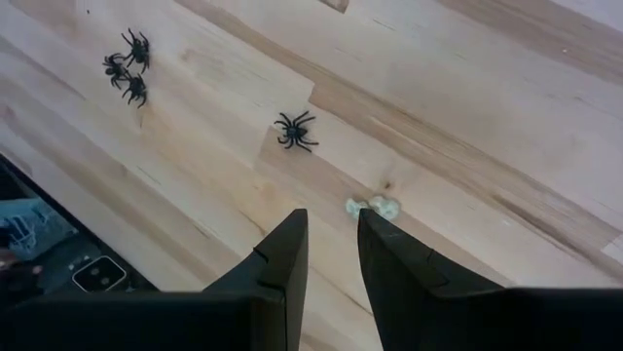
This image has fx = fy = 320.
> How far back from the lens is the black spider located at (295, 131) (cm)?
~22.2 cm
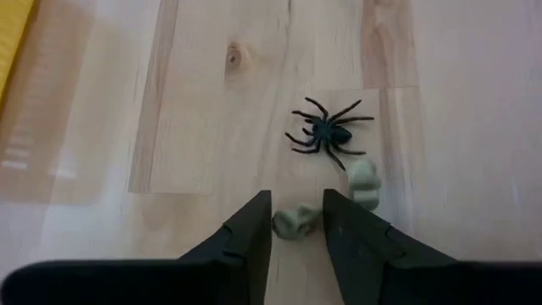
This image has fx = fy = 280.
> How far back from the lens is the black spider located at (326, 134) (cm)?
~11.4 cm
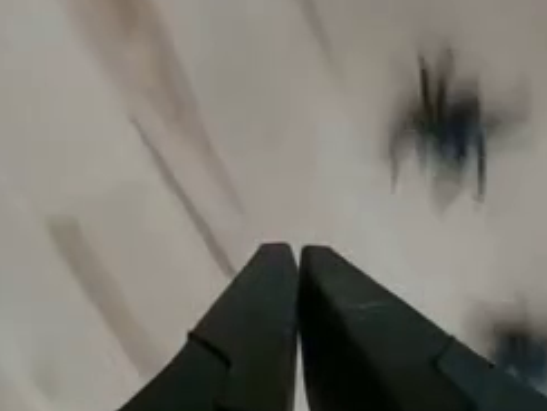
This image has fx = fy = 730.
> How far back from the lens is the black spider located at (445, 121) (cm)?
~16.9 cm
